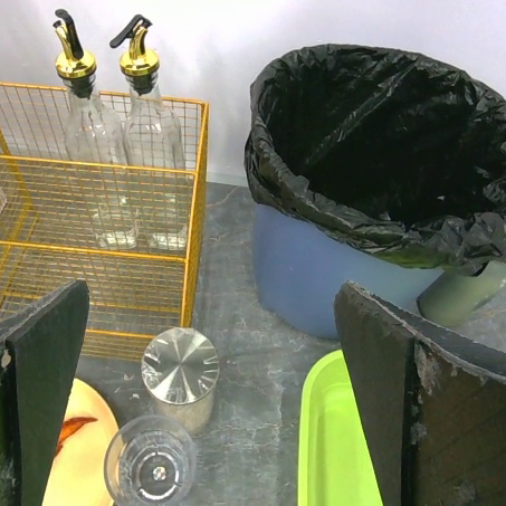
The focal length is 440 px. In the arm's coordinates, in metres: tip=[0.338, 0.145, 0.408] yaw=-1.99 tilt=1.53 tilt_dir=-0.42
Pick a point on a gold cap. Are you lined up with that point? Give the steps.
Gold cap: pixel (140, 61)
Where the gripper would land, going straight down: (205, 479)
Offset right in the image ≈ -0.058 m
Offset up in the image ≈ 0.277 m
Image right, in the arm's axes = (cos(yaw), sin(yaw)) = (cos(-1.99), sin(-1.99)) = (-0.407, -0.913)
Image up, in the arm's axes = (-sin(yaw), cos(yaw)) = (0.913, -0.407)
Move = offset right × image right + offset up × image up = -0.058 × (-0.407, -0.913) + 0.277 × (0.913, -0.407) = (0.277, -0.060) m
Goal = tip + move = (0.338, 0.145) + (0.277, -0.060) = (0.615, 0.085) m
Length of the move = √(0.277² + (-0.060)²) = 0.283 m
Lined up (within 0.02 m)? 0.283 ≥ 0.02, so no
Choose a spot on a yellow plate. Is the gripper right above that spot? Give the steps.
Yellow plate: pixel (75, 484)
Where the gripper would land, going straight down: (205, 479)
Offset right in the image ≈ -0.136 m
Offset up in the image ≈ -0.004 m
Image right, in the arm's axes = (cos(yaw), sin(yaw)) = (cos(-1.99), sin(-1.99)) = (-0.407, -0.913)
Image up, in the arm's axes = (-sin(yaw), cos(yaw)) = (0.913, -0.407)
Move = offset right × image right + offset up × image up = -0.136 × (-0.407, -0.913) + (-0.004) × (0.913, -0.407) = (0.052, 0.126) m
Goal = tip + move = (0.338, 0.145) + (0.052, 0.126) = (0.390, 0.271) m
Length of the move = √(0.052² + 0.126²) = 0.136 m
Lined up (within 0.02 m)? 0.136 ≥ 0.02, so no
